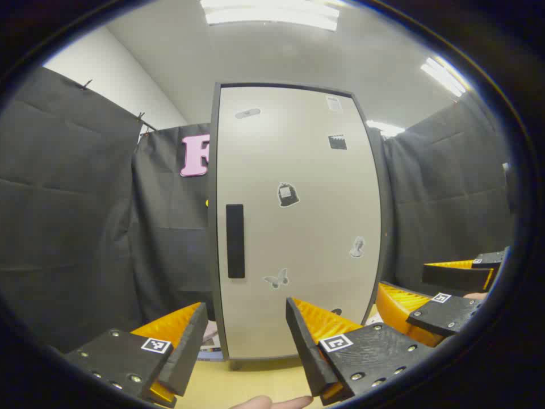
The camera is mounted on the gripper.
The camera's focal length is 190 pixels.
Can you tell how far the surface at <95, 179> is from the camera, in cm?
60.5 centimeters.
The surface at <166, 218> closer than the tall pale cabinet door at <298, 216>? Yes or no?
No.
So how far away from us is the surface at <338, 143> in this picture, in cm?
41.8 centimeters.
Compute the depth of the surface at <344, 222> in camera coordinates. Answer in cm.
40.0 centimeters.
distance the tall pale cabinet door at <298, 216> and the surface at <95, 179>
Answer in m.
1.015 meters.
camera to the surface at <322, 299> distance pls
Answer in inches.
14.7 inches.
